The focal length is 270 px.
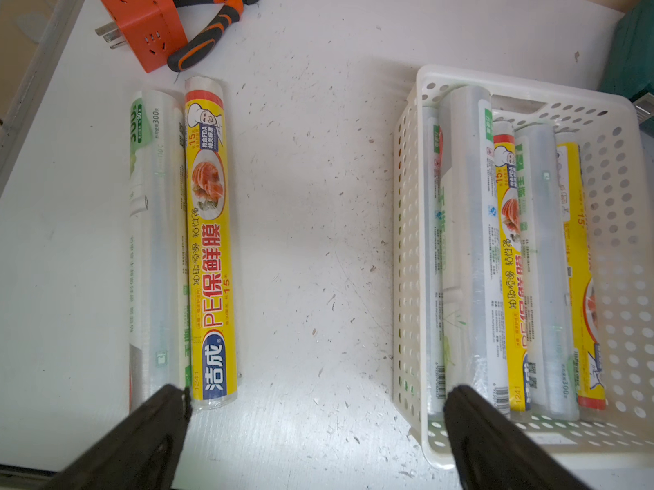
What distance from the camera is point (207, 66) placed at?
326 mm

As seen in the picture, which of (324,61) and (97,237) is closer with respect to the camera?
(97,237)

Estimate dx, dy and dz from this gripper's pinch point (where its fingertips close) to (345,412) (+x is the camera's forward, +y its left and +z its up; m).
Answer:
(0.192, -0.022, -0.114)

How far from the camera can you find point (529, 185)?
327 mm

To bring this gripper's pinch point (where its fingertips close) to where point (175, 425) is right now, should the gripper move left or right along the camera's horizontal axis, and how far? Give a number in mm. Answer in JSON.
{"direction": "left", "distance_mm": 48}

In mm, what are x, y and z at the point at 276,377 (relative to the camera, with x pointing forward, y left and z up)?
(282, 53, -128)

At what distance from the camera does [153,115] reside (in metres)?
0.259

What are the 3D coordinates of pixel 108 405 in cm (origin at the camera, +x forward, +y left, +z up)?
(25.3, 20.7, -14.2)

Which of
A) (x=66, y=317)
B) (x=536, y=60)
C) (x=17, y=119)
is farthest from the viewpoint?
(x=536, y=60)

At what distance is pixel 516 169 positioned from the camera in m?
0.327

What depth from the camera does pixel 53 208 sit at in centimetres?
27.2

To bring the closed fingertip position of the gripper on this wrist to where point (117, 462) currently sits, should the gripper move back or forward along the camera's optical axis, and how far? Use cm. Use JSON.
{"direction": "back", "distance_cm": 3.1}

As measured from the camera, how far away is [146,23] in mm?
266

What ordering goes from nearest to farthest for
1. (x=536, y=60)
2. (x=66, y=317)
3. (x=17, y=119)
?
(x=66, y=317)
(x=17, y=119)
(x=536, y=60)

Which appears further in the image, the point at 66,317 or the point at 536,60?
the point at 536,60

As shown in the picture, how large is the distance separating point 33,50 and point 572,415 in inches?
28.71

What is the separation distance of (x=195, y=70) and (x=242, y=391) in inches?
13.62

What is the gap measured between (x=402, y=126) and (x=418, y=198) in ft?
0.362

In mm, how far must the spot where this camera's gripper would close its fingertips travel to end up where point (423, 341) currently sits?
162

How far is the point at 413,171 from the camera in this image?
0.279 meters

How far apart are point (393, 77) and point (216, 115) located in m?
0.236

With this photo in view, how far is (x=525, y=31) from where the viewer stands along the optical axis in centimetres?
41.7

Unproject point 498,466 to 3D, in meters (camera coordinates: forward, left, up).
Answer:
(0.073, -0.045, -0.054)

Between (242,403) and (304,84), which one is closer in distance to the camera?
(242,403)

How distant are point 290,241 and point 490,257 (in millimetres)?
194

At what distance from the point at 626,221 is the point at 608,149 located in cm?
8.1

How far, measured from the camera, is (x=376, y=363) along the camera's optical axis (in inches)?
11.86
